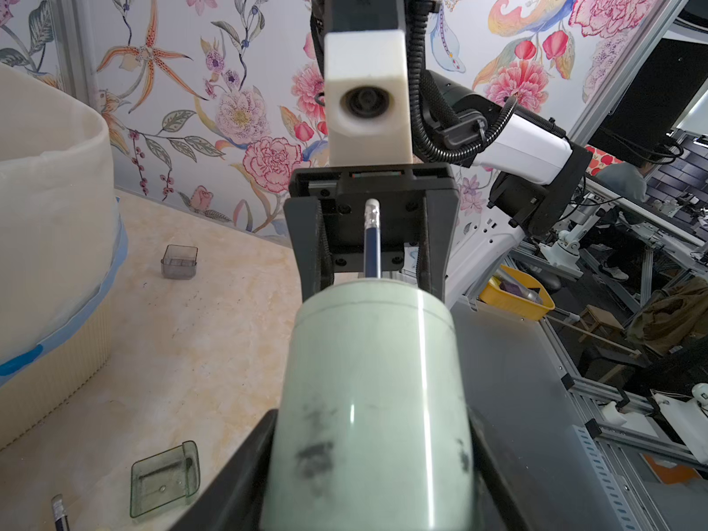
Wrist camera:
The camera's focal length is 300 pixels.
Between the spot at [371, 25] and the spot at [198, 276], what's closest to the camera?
spot at [371, 25]
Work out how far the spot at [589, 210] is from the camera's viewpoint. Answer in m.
0.781
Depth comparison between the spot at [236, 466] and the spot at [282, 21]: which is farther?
spot at [282, 21]
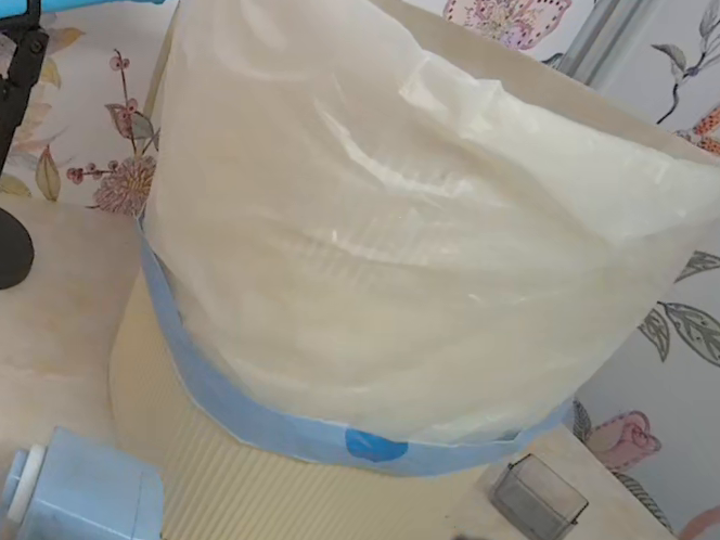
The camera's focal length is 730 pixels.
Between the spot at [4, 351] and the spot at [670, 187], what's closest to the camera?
spot at [670, 187]
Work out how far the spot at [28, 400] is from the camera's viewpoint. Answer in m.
0.464
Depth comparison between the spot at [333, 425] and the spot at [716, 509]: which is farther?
spot at [716, 509]
